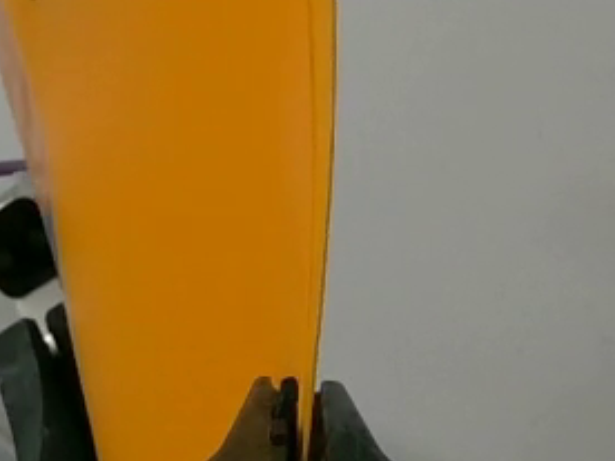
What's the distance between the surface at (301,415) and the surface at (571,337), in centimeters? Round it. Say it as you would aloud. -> Sixty-four centimetres
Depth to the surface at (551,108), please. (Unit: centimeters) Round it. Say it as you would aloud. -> Sixty-seven centimetres
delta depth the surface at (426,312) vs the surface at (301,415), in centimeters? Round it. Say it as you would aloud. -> Sixty-five centimetres
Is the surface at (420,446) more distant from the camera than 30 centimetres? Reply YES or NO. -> YES
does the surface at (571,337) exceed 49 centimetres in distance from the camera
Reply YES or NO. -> YES
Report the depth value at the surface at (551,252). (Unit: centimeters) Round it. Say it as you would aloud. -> Seventy centimetres
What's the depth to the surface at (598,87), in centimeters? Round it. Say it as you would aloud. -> Sixty-five centimetres
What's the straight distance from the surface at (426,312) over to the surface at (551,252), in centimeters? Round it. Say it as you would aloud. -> Twelve centimetres
